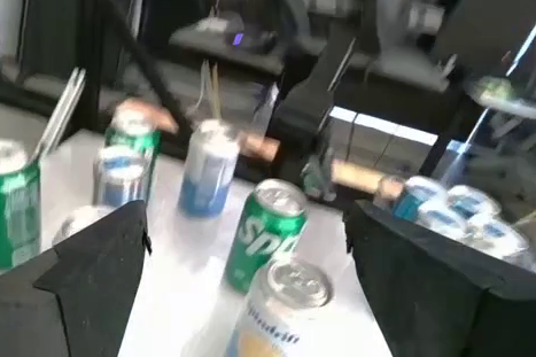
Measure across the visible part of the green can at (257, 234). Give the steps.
True size ≈ 6.1 cm
Edge pixels: (236, 228), (294, 246)
Size in the image = sqrt((294 - 236)^2 + (246 - 228)^2) = 61 px
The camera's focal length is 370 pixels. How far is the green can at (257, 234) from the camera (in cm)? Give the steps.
Depth = focal length * true size / size in the image = 370 * 6.1 / 61 = 37.0 cm
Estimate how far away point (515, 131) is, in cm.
291.9
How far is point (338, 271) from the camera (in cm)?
48.1
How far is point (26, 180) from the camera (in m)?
0.34
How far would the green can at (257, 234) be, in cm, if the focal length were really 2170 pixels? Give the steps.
Depth = focal length * true size / size in the image = 2170 * 6.1 / 61 = 217.0 cm
